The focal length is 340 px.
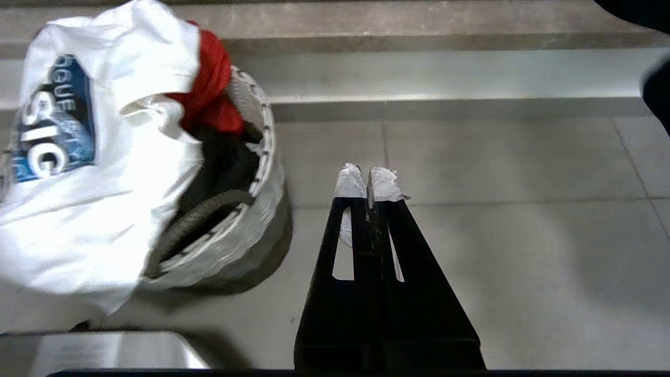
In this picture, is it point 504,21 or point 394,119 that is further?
point 394,119

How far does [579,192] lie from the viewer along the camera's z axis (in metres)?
0.742

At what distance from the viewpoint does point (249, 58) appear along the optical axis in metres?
0.674

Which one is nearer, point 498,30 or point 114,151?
point 114,151

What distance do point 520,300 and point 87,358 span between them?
0.709 meters

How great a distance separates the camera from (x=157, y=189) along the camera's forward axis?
0.392m

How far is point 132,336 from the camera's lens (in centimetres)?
42.9

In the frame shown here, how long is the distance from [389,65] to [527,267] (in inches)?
19.80

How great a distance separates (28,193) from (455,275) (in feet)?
2.252

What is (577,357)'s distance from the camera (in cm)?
62.2

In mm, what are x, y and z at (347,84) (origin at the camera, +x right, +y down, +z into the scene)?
(23, -232, 774)

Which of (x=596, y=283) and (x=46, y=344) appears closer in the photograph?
(x=46, y=344)

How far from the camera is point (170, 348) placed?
1.400 feet

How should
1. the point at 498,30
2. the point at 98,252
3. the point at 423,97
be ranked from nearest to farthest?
the point at 98,252
the point at 498,30
the point at 423,97

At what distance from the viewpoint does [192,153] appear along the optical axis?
406mm

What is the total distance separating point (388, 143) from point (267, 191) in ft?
1.468

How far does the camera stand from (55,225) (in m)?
0.372

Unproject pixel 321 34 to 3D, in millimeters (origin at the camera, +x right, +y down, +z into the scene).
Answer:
(-30, -276, 621)

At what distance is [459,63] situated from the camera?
723 mm

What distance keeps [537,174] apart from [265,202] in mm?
628

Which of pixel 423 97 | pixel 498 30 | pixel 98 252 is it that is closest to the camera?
pixel 98 252

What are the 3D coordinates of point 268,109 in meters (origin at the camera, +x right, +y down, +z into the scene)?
(-0.093, -0.105, 0.463)

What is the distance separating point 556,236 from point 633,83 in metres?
0.401
